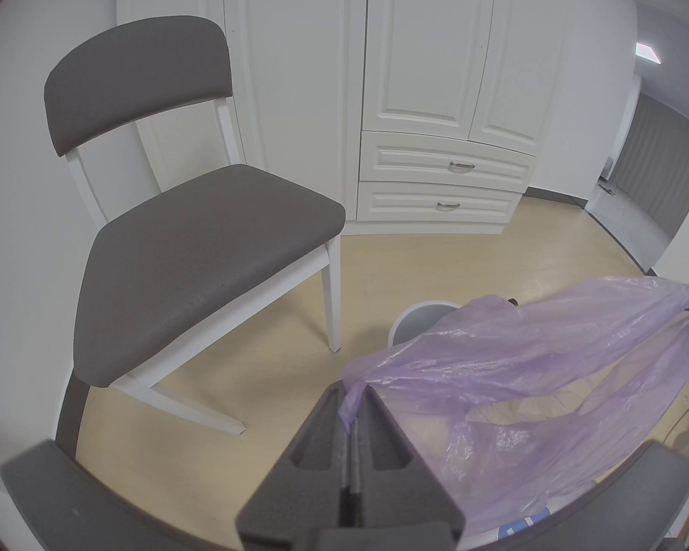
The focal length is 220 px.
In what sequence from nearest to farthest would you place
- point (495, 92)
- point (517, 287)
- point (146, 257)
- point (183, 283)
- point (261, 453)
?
1. point (183, 283)
2. point (146, 257)
3. point (261, 453)
4. point (495, 92)
5. point (517, 287)

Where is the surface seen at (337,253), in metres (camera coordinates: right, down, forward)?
(-0.012, -0.035, 0.352)

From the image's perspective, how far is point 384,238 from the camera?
96.8cm

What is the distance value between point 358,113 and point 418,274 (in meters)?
0.604

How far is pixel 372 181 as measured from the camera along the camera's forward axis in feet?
2.541

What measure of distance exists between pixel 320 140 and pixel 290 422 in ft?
2.711

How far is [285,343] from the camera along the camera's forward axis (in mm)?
616

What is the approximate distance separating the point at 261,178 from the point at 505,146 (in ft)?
2.962

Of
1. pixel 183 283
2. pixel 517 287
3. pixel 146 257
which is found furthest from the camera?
pixel 517 287

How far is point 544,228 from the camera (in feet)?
3.644

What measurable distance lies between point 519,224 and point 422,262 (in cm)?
84.6

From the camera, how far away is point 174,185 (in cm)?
68.4

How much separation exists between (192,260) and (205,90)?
38.7 centimetres

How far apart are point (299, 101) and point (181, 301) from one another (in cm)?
66.8

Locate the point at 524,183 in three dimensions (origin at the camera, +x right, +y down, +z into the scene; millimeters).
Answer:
(816, -419, 773)

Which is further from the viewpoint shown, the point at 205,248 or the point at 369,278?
the point at 369,278

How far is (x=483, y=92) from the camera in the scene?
1.716ft

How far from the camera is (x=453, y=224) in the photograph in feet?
3.144

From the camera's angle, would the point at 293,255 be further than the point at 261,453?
No

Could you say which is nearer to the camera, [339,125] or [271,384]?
[271,384]

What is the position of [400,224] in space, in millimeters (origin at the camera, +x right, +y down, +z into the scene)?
(247, -229, 946)

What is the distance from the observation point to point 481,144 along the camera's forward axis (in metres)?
0.663

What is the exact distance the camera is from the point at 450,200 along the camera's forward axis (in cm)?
85.1
